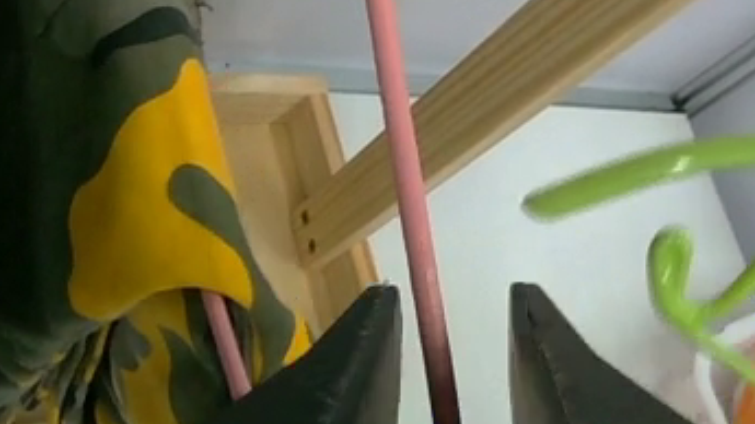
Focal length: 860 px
Robot, how far forward along the gripper's pointing direction is the camouflage garment at (112, 204) from your fingertips, in centimeters? Tell me briefly. Estimated 5.7 cm.
Left or right of the claw is the camouflage garment at (112, 204)? Tell me briefly. Should be left.
